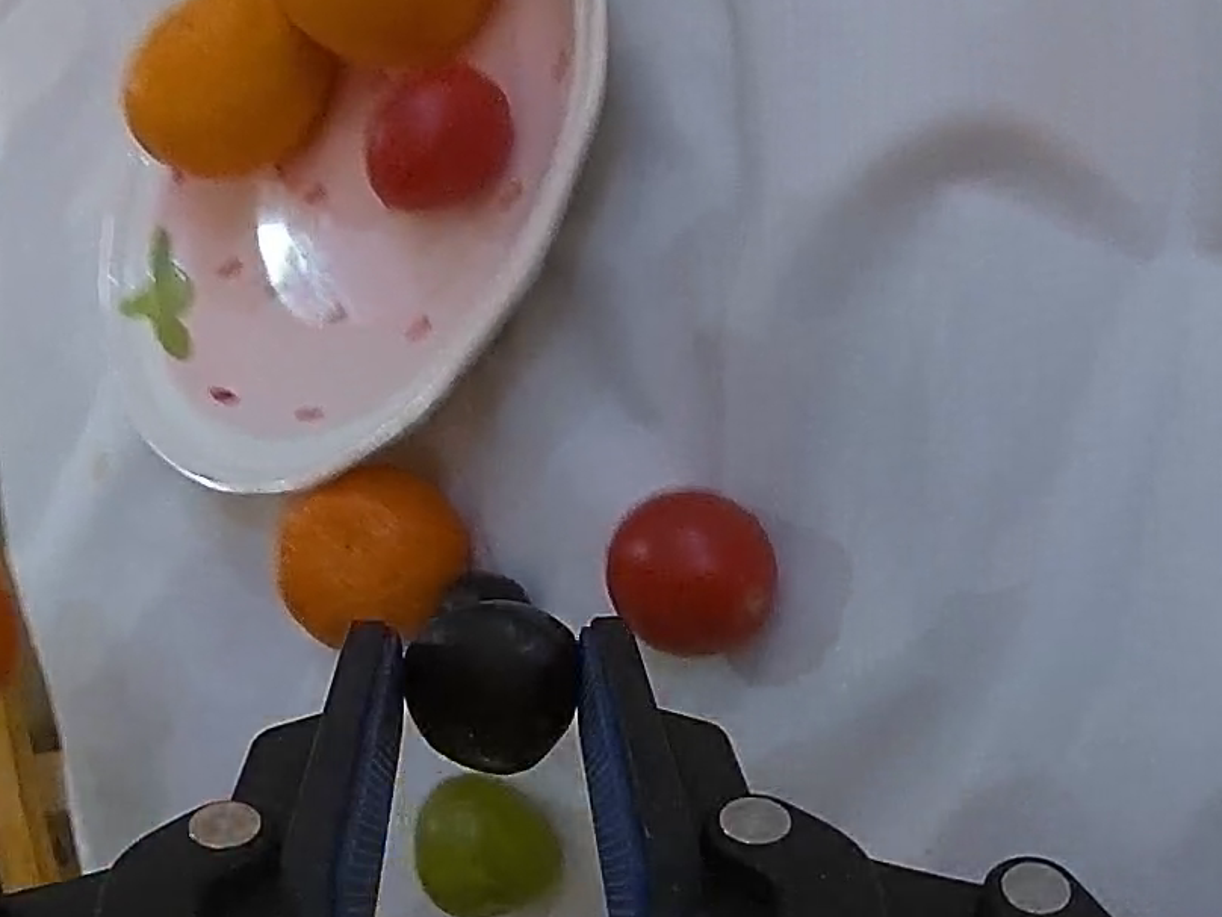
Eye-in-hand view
Input: To make space for a caption beside the small orange at <372, 553>, away from the red fruit at <690, 572>, should the image be padded on the left or right edge?
Output: Left.
Input: A person facing toward the camera: which side of the green grape at <486, 848> is the red fruit at <690, 572> on for them, right or left?
Output: Left.
Input: Suppose the small orange at <372, 553> moved straight down the image without any sideways drift. Would it end up in the right half of the frame?
Output: No.
